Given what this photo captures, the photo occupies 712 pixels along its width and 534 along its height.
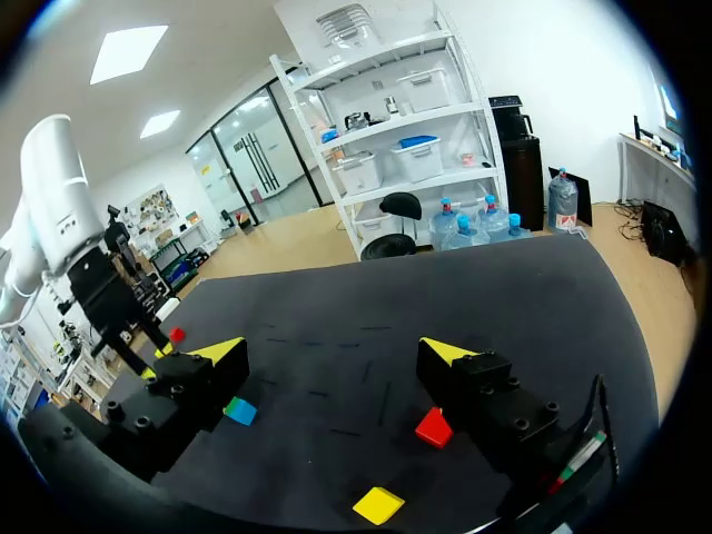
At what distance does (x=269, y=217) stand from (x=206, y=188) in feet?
5.569

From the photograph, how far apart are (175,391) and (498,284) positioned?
38.7 cm

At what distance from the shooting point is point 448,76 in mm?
1137

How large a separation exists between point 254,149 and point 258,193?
0.823 metres

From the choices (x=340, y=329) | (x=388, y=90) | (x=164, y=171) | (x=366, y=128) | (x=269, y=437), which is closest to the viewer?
(x=269, y=437)

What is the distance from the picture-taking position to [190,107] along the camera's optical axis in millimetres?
2618

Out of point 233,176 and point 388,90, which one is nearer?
point 388,90

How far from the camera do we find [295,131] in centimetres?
311.8

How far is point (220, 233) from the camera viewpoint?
4.596m

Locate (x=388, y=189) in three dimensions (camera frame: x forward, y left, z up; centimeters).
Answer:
(143.4, -31.3, 44.1)

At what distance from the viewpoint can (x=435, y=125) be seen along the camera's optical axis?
140.5cm

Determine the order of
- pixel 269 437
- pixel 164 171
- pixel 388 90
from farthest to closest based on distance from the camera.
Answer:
pixel 164 171
pixel 388 90
pixel 269 437

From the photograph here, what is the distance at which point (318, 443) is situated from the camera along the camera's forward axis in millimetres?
208

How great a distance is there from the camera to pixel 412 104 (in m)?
1.097

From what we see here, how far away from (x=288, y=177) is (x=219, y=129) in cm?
167.6

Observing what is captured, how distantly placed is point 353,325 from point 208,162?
4825mm

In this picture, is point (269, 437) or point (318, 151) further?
point (318, 151)

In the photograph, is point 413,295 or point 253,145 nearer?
point 413,295

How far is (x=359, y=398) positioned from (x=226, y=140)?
4.469m

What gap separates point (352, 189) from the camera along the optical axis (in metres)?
1.546

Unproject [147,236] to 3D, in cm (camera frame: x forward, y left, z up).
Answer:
(310.4, 337.6, 39.4)

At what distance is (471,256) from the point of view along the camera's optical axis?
0.378 meters

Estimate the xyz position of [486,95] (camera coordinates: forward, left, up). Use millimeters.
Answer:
(847, -793, 883)
